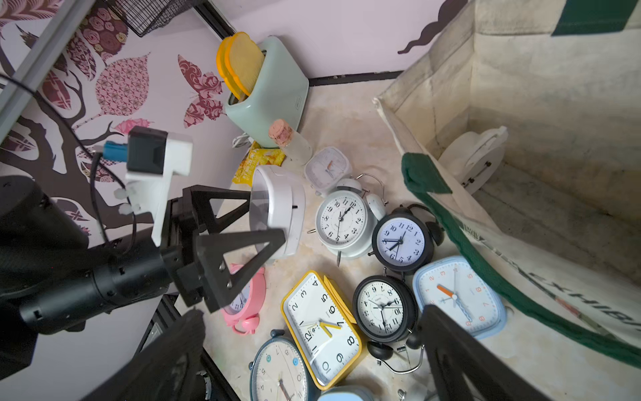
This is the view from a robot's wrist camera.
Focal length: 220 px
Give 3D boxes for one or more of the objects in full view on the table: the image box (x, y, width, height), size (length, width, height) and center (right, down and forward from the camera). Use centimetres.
1. yellow rectangular clock: [281, 270, 82, 120], [14.8, 11.4, 4.2], [0.5, 19.4, 39.1] cm

